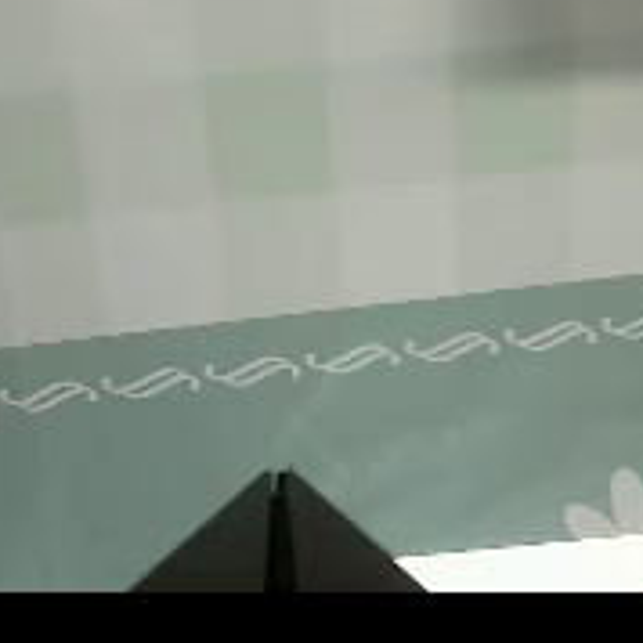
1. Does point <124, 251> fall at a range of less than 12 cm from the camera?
No
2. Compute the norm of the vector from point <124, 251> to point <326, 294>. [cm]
A straight line from point <124, 251> to point <326, 294> would be 7.1 cm long.
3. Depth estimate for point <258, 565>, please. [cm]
The range from the camera to point <258, 565> is 14.7 cm.
